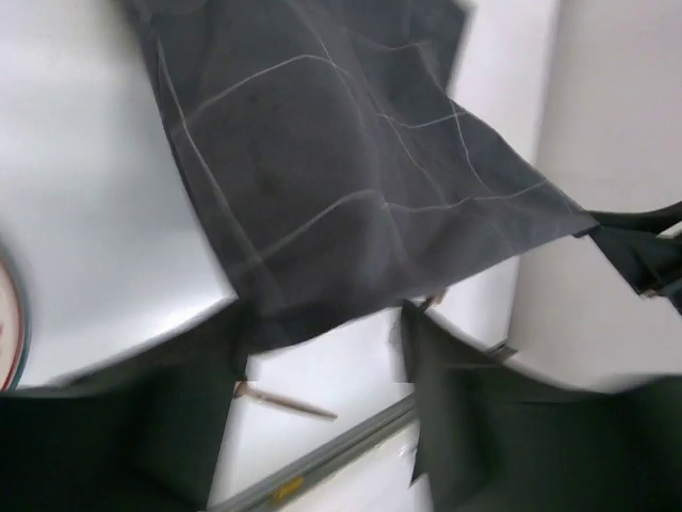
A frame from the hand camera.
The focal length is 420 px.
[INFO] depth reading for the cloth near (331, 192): 18.9 centimeters.
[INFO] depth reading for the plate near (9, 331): 24.5 centimeters.
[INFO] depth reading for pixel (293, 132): 20.7 centimeters.
